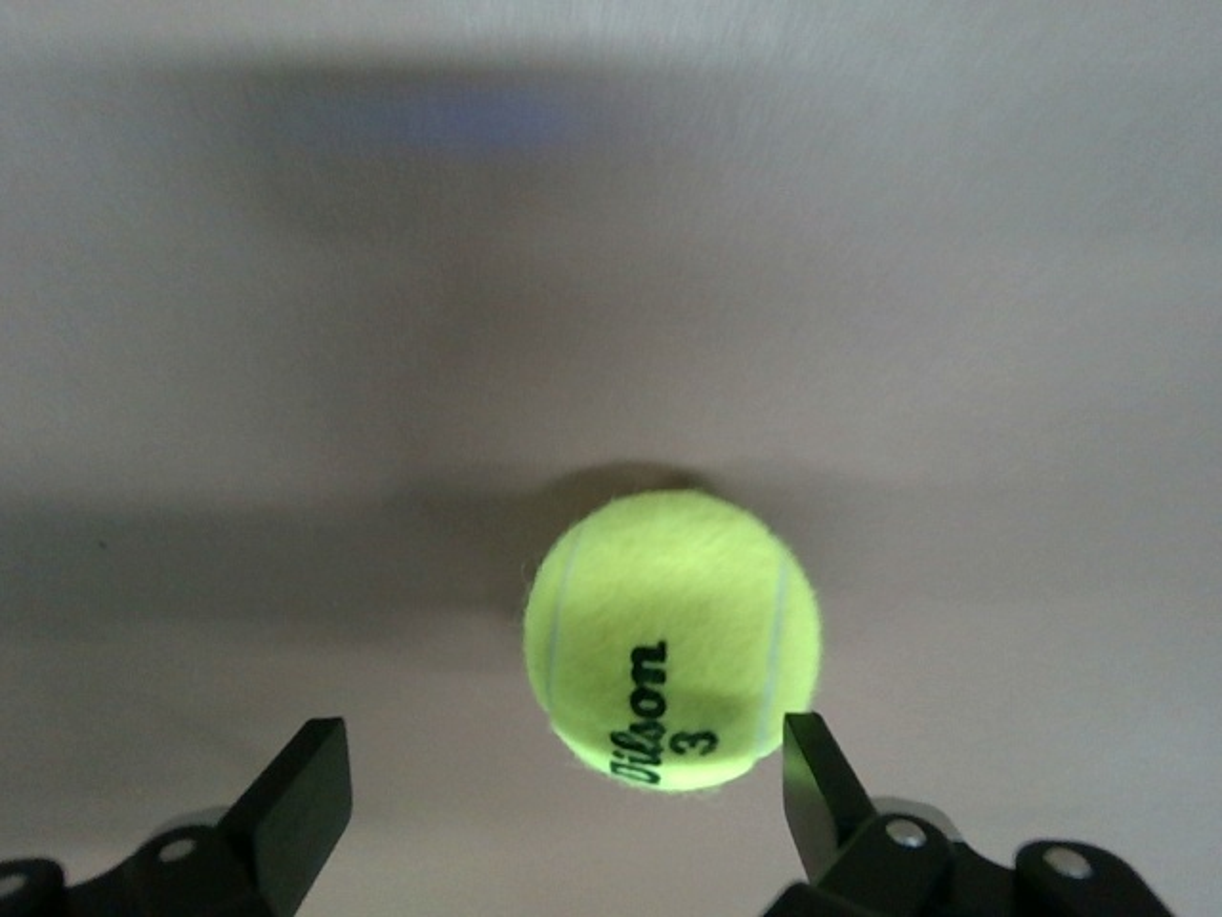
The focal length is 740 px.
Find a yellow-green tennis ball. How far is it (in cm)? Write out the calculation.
Position in the image: (673, 612)
Endpoints: (673, 491), (673, 789)
Span in pixels = 789 − 491 = 298 px
Physical span ≈ 6.6 cm
Depth = focal length × physical span ÷ span in pixels = 740 × 6.6 ÷ 298 = 16.4 cm
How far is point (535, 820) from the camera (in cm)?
25.1
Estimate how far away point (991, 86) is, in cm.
15.1
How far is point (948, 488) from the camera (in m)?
0.197
